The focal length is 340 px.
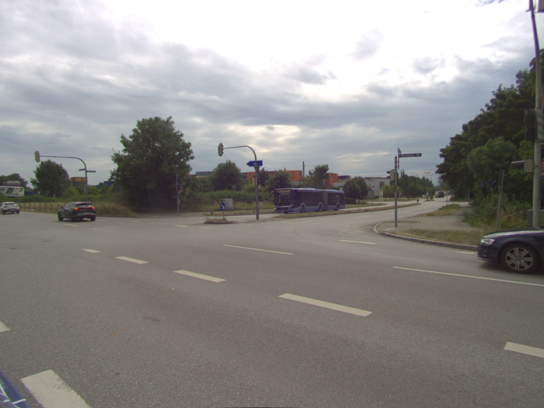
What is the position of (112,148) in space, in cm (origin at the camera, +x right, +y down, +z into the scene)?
(-1808, -613, 3775)

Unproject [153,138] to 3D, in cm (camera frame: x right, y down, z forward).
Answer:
(-1328, -713, 3741)

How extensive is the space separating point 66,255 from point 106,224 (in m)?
14.3

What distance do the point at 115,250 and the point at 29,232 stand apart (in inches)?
431

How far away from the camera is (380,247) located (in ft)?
36.4

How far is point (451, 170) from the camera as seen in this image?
108ft

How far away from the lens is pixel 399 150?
1876 cm

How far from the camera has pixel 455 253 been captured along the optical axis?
385 inches

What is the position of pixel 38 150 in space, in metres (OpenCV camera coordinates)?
(-22.52, -4.97, 31.91)

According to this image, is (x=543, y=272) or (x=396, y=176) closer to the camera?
(x=543, y=272)

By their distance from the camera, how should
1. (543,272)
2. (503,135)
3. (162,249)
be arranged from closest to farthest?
(543,272) → (162,249) → (503,135)

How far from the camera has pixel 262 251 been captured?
33.6 feet

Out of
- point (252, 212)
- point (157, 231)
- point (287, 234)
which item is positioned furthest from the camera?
point (252, 212)

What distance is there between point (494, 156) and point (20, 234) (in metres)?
31.4

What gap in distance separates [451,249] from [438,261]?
2.52 m

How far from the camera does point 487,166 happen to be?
26.4m

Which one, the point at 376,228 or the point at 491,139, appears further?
the point at 491,139

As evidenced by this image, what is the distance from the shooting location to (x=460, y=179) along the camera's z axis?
1300 inches

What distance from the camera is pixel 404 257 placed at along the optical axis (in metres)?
9.10

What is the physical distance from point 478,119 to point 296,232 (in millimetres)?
23847

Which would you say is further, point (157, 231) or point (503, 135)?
point (503, 135)

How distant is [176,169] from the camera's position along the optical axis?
35683 millimetres

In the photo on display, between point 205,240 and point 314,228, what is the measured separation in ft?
23.1
